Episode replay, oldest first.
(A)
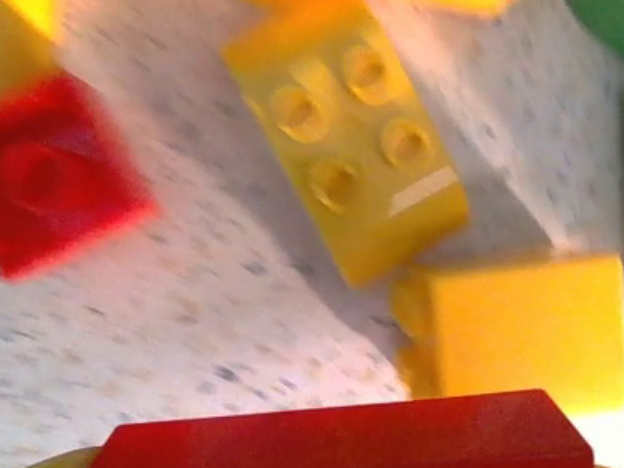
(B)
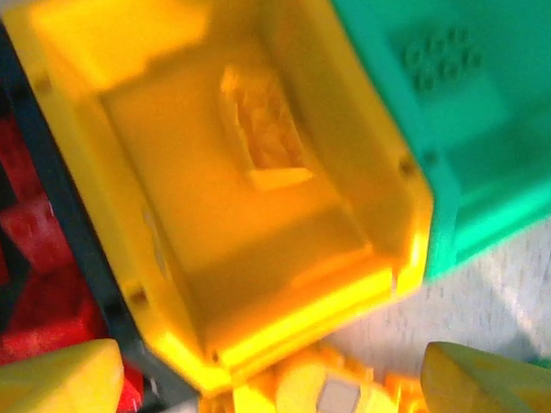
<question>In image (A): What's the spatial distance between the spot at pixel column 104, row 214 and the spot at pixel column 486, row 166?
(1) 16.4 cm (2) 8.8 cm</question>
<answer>2</answer>
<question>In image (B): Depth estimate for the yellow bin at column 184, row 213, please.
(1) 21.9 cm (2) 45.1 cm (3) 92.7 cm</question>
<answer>1</answer>
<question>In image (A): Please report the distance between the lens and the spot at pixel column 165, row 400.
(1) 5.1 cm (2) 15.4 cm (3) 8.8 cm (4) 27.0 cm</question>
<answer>2</answer>
